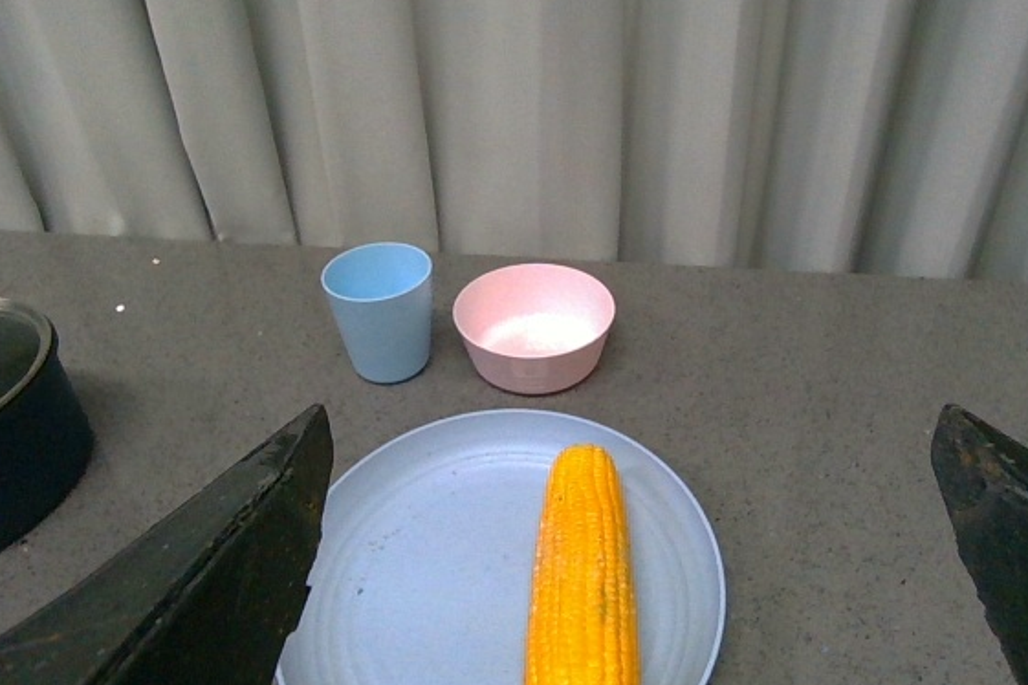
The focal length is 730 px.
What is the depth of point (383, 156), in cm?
65.0
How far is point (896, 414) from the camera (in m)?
0.506
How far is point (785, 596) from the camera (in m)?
0.387
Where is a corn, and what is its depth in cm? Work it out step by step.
Pixel: (583, 616)
Edges: (534, 567), (629, 567)
Apparent size = 629 - 534 = 95 px
Actual size ≈ 4.6 cm
Depth = focal length * actual size / apparent size = 730 * 4.6 / 95 = 35.3 cm
